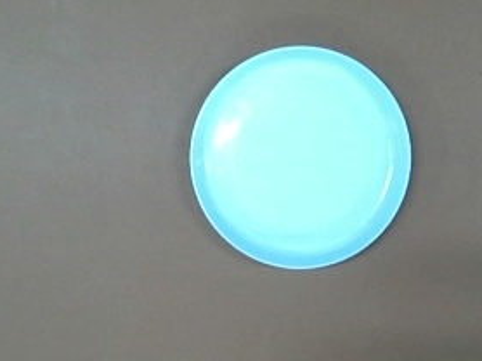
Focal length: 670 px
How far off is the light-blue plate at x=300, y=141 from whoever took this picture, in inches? 22.7 inches.
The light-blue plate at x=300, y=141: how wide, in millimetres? 184 millimetres.
